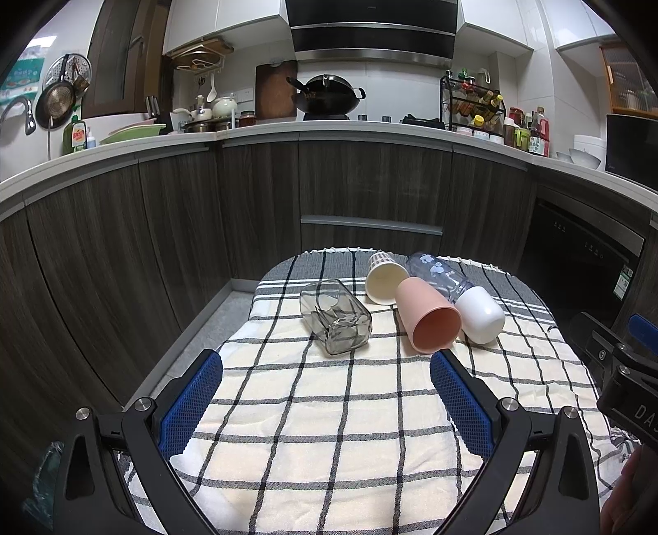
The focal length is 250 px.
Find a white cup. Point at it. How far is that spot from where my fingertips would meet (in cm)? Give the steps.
Where the fingertips would meet: pixel (325, 345), depth ≈ 13.1 cm
White cup: pixel (387, 273), depth ≈ 38.8 cm
Ahead = object depth - fingertip depth = 38.8 - 13.1 = 25.7 cm
Right of the fingertips ≈ 9.6 cm
Down from the fingertips ≈ -4.3 cm
Straight-line distance = √(ahead² + right² + down²) = √(25.7² + 9.6² + (-4.3)²) = 27.8 cm
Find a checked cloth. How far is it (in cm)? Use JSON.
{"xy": [307, 441], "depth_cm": 20.6}
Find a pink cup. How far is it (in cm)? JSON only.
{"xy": [432, 324], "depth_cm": 32.4}
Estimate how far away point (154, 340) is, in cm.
71.3
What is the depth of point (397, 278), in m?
0.390
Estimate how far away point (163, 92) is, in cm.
102.4
